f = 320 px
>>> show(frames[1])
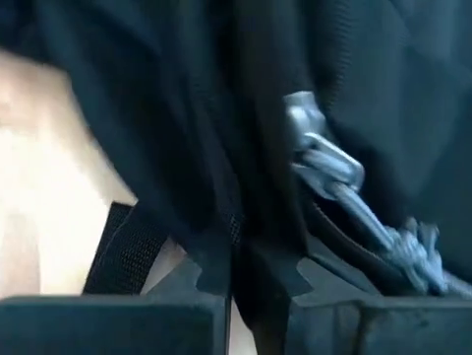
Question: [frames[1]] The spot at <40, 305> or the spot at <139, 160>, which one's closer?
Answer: spot at <40, 305>

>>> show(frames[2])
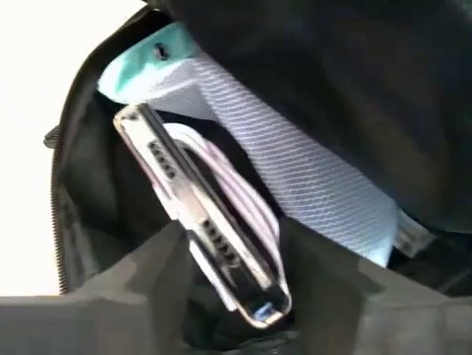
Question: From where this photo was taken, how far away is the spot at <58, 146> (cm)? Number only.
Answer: 17.7

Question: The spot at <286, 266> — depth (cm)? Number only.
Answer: 9.7

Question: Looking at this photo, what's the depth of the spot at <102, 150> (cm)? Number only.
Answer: 19.5

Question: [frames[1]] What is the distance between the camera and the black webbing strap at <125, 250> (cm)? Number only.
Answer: 11.6

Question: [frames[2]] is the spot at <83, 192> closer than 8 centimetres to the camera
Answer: no

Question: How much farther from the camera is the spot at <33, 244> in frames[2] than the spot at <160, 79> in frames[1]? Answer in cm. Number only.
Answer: 8.4

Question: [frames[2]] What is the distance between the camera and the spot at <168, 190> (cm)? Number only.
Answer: 11.0

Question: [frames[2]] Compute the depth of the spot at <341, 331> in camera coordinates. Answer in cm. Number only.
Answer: 6.9

